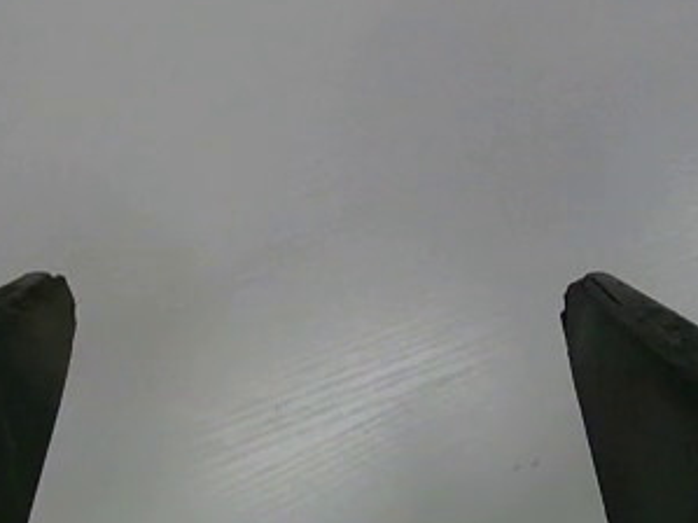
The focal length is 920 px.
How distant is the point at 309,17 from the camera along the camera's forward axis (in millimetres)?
409

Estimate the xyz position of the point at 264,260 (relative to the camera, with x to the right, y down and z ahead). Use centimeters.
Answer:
(-3.6, -0.1, 39.4)

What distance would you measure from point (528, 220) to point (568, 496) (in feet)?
0.358

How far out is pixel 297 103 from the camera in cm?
40.4

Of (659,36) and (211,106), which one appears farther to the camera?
(211,106)

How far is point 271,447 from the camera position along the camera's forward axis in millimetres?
381

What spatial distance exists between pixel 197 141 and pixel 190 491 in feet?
0.493

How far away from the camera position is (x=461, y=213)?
1.257 ft

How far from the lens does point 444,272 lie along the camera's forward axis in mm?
380

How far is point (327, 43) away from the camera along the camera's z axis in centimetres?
40.6

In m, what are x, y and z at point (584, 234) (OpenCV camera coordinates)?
(0.096, -0.011, 0.373)

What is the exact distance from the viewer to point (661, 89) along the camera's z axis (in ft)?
1.236

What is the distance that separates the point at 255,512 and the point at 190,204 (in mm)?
133

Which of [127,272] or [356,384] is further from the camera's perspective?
[127,272]

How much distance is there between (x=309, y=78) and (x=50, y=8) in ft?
0.448

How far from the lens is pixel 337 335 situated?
1.259 ft

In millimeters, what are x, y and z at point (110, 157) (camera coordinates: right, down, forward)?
(-109, -48, 415)

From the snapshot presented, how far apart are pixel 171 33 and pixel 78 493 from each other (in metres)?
0.208

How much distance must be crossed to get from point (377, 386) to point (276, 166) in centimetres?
10.4

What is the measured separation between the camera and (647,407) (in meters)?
0.112
